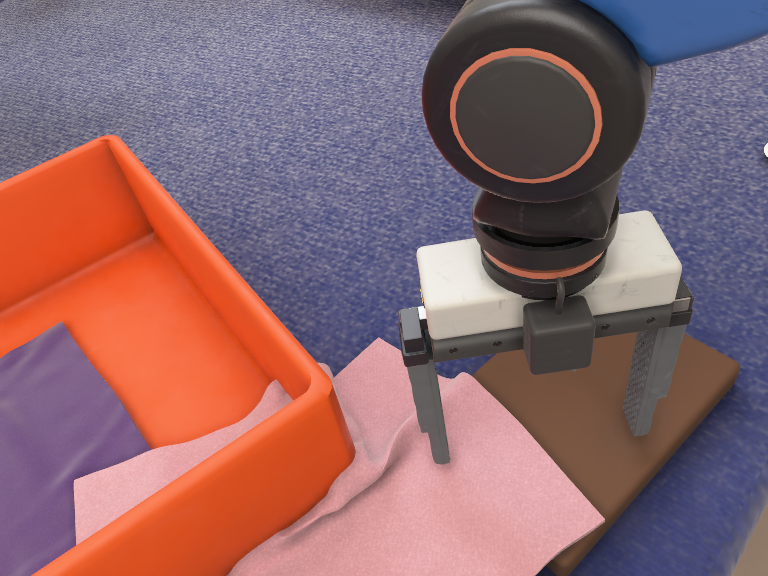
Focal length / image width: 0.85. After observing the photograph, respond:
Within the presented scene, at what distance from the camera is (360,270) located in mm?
682

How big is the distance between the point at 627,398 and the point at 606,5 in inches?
12.25

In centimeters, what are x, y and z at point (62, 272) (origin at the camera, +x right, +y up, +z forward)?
(-35.4, 1.7, 72.1)

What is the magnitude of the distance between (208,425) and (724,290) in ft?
1.554

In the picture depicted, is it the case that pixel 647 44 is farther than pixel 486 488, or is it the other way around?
pixel 486 488

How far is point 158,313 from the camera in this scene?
66.9 cm

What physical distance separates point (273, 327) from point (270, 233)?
0.315m

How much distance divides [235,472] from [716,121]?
2.228ft

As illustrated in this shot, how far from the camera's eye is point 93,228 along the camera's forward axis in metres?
0.715

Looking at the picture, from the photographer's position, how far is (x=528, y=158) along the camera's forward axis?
24.8cm

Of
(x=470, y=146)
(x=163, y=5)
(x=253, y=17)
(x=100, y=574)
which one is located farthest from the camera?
(x=163, y=5)

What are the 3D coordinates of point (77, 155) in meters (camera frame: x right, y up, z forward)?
(-0.311, 0.135, 0.664)

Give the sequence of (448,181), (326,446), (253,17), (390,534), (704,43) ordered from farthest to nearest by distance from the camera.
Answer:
1. (253,17)
2. (448,181)
3. (390,534)
4. (326,446)
5. (704,43)

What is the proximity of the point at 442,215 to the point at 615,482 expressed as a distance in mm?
358

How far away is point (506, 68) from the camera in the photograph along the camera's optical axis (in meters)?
0.226

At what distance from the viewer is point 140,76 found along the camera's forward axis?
1091 millimetres

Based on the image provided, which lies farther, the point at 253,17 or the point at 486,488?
the point at 253,17

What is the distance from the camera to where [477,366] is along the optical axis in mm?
574

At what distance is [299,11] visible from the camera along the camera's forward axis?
117.8 cm

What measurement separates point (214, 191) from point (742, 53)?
709mm

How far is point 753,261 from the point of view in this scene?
0.609m

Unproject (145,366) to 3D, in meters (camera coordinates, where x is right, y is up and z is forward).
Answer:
(-0.226, -0.075, 0.621)

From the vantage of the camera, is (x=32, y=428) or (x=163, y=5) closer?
(x=32, y=428)
